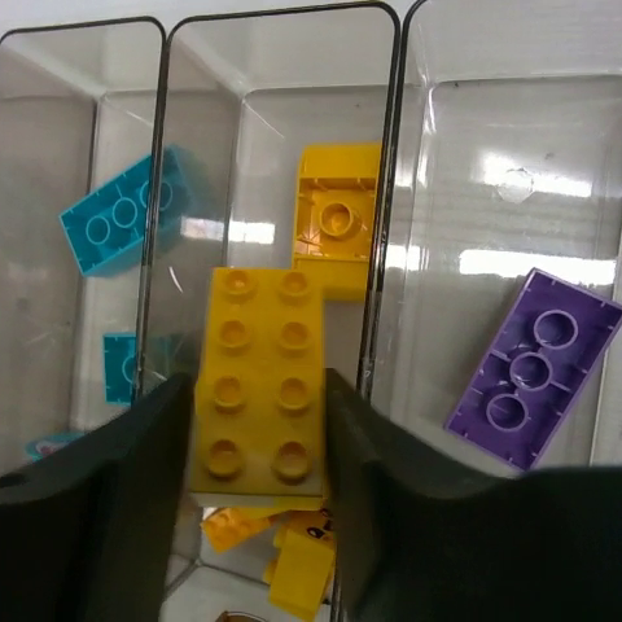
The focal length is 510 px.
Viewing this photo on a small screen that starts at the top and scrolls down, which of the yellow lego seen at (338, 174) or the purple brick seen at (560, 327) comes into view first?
the yellow lego

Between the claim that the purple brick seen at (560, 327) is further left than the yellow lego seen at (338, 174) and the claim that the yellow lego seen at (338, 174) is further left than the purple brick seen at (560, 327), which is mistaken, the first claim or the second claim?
the first claim

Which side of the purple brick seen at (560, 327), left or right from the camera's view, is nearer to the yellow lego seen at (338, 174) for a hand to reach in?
left

